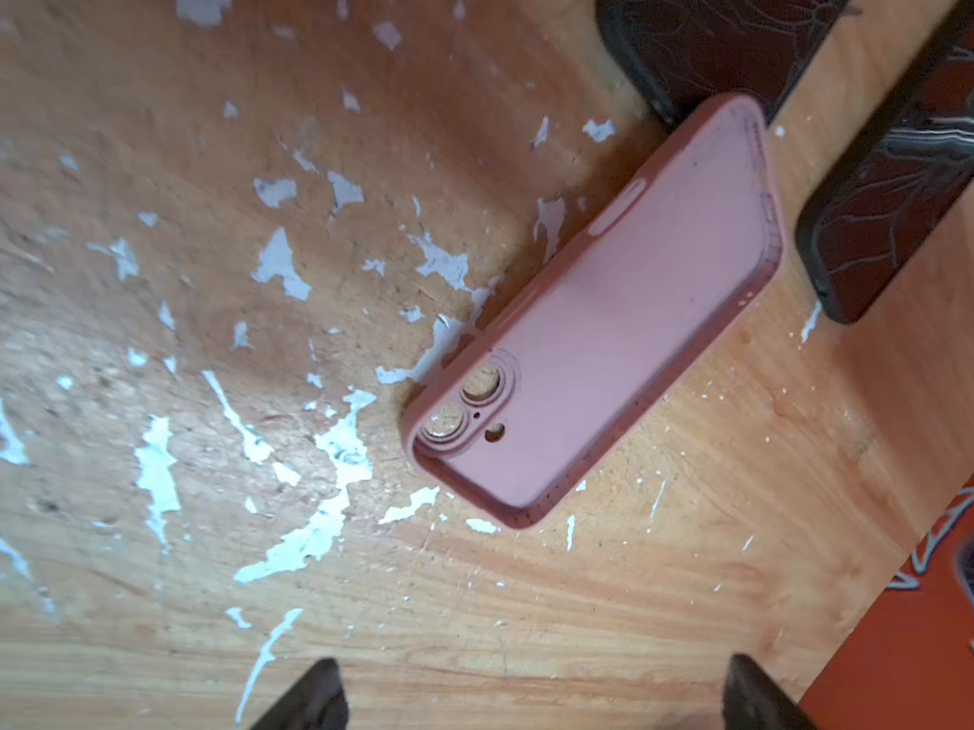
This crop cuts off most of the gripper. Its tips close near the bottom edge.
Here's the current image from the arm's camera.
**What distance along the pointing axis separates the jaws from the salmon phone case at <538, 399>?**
Still 0.099m.

